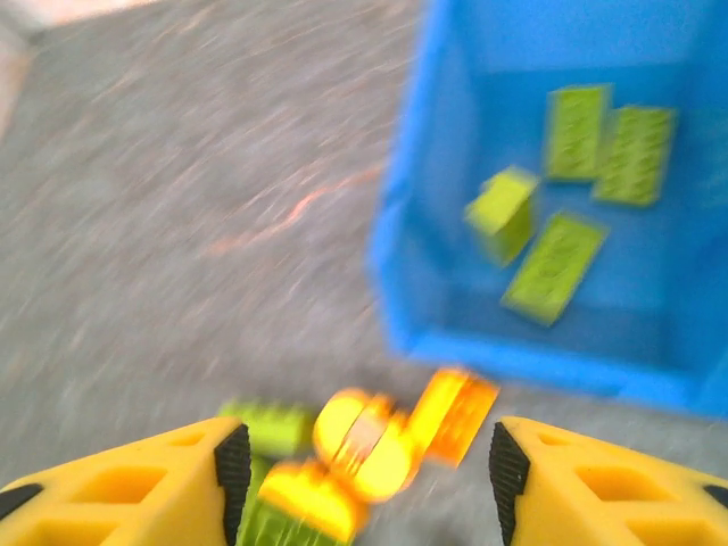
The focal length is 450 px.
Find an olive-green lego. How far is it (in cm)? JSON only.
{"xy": [549, 275], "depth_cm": 26.5}
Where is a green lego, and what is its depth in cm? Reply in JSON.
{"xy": [633, 173], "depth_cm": 26.9}
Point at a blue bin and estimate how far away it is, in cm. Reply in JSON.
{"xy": [640, 334], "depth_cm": 25.1}
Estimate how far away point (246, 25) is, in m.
0.45
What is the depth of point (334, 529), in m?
0.25
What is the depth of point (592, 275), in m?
0.27
